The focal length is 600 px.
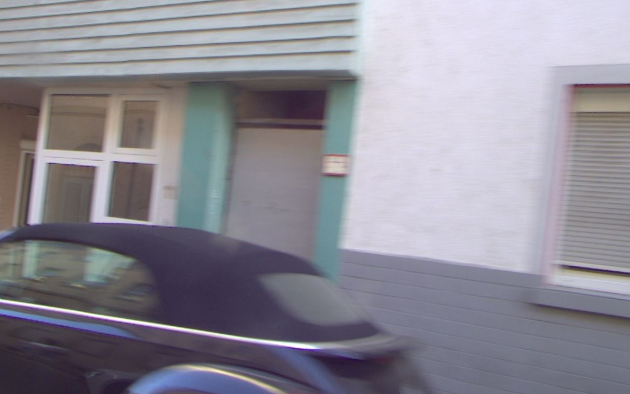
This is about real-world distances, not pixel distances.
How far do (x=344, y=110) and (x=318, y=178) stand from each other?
778 mm

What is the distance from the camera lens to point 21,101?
30.8 ft

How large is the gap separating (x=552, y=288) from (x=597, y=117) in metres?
1.42

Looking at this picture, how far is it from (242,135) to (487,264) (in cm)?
310

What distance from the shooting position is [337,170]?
599cm

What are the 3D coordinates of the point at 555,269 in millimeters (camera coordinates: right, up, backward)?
(2054, -598, -5176)

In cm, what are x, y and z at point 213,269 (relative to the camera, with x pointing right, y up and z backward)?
(-47, -32, -276)

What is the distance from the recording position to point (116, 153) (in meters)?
7.67

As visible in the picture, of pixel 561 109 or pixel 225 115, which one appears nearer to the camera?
pixel 561 109

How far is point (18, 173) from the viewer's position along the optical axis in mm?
10153

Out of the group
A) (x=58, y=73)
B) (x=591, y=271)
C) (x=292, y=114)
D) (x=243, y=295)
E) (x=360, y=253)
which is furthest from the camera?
(x=292, y=114)

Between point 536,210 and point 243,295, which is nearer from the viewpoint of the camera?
point 243,295

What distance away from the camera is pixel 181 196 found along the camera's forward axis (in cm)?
681

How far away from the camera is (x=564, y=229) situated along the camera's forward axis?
17.0ft

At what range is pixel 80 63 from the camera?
739 cm

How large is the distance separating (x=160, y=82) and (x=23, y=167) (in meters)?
4.58

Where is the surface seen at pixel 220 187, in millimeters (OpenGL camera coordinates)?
(-1072, 94, -6827)

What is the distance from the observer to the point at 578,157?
5183 mm

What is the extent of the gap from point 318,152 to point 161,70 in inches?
79.7

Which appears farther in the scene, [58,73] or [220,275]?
[58,73]

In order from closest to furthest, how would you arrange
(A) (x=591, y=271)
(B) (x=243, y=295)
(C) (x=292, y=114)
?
(B) (x=243, y=295)
(A) (x=591, y=271)
(C) (x=292, y=114)

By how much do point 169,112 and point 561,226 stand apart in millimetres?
4618

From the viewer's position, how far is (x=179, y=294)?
2.70 metres
